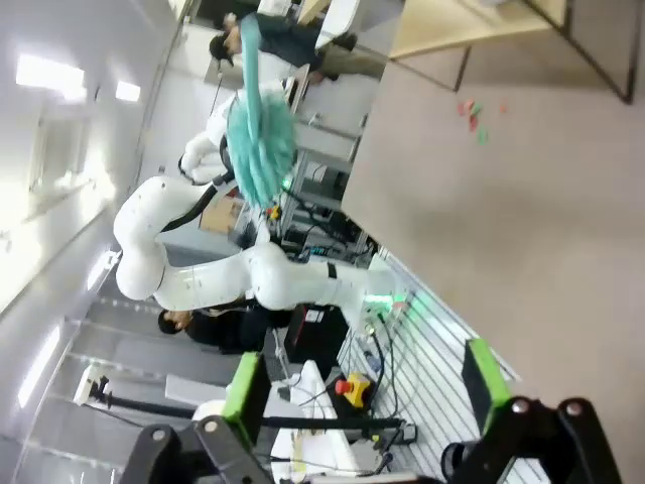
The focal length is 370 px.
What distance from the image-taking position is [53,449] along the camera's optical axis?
6.564 ft

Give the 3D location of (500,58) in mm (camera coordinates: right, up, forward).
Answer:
(322, 334, 519)

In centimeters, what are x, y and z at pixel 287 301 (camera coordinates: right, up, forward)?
(-6.6, -12.1, 87.2)

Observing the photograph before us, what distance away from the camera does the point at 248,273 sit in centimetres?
86.5

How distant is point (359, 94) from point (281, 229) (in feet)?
6.212

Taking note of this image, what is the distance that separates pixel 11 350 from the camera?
1.955 meters

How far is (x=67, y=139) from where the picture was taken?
2.381m

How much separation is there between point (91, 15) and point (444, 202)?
9.477 ft

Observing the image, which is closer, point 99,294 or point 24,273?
point 24,273

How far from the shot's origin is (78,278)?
344.7 centimetres

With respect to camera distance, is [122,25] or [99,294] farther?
[99,294]

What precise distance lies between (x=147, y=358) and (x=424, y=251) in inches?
136.98

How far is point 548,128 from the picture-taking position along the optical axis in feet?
1.375

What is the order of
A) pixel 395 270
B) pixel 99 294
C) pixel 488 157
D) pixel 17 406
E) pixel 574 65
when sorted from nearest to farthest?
pixel 574 65
pixel 488 157
pixel 395 270
pixel 17 406
pixel 99 294

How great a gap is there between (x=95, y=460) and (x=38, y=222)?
1878mm

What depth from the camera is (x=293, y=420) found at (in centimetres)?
59.5

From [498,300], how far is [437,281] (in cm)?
14.7

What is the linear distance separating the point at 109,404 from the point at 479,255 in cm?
62.8

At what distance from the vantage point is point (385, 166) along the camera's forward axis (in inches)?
33.87

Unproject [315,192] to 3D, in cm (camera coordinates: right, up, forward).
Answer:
(0.5, 41.6, 253.9)

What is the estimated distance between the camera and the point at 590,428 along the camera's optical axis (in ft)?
0.224

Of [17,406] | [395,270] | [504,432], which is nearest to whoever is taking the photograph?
[504,432]

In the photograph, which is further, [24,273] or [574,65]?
[24,273]
